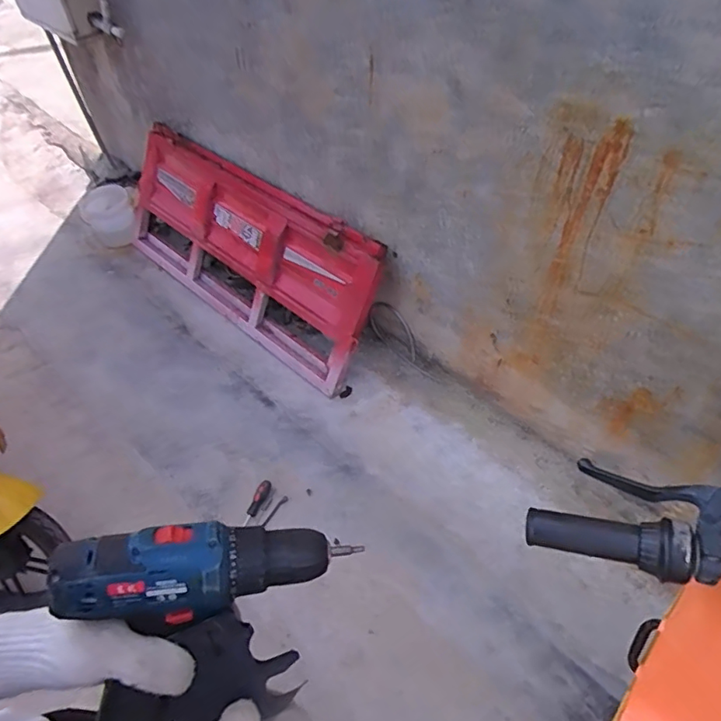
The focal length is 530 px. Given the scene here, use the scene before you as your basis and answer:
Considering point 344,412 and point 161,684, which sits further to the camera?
point 344,412

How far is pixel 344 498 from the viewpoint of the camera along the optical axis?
58.04 inches

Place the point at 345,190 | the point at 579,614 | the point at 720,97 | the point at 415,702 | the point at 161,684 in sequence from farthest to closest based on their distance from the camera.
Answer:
the point at 345,190 > the point at 579,614 > the point at 415,702 > the point at 720,97 > the point at 161,684

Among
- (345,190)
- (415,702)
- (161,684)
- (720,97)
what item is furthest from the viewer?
(345,190)

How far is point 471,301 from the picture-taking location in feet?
4.774

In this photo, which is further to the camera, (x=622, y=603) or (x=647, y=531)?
(x=622, y=603)

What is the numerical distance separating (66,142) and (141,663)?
8.288 ft

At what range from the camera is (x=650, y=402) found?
4.048ft

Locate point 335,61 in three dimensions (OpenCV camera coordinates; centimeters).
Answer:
(-6.0, -70.6, 125.8)

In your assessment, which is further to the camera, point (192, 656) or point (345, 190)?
point (345, 190)

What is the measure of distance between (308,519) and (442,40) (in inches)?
46.14

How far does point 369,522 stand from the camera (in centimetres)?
143.0

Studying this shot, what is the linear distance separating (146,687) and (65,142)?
2.524 metres

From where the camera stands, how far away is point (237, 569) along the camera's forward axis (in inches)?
13.99

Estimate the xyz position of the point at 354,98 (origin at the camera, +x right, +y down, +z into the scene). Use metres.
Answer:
(-0.015, -0.653, 1.326)

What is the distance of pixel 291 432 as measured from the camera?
1.595m

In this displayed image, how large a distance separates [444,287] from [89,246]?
1.333 metres

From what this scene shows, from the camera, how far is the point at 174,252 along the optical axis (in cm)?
190.8

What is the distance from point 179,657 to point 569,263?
107.4 cm

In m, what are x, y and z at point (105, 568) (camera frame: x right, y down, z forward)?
(-0.162, 0.132, 0.338)

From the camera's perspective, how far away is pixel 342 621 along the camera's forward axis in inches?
50.50

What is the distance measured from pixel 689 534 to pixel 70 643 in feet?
1.573

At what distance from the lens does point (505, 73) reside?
1032mm
